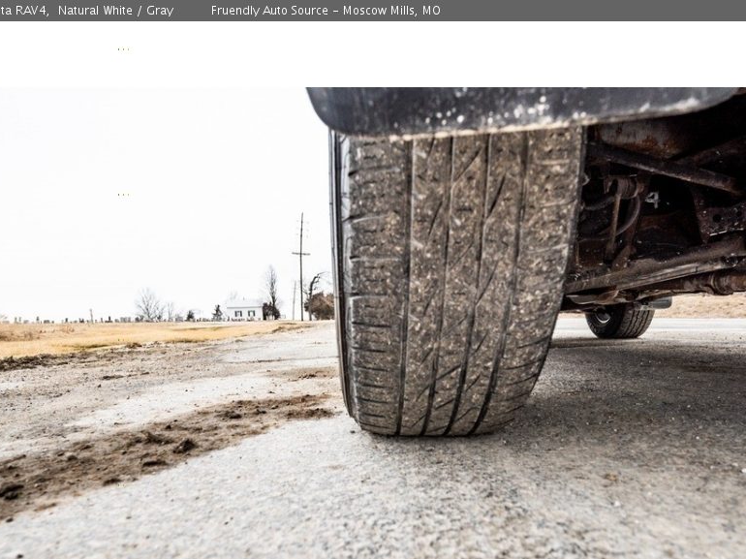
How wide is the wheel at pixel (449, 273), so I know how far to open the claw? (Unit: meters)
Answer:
0.224
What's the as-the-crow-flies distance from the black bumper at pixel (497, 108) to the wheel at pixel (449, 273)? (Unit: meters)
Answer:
0.169
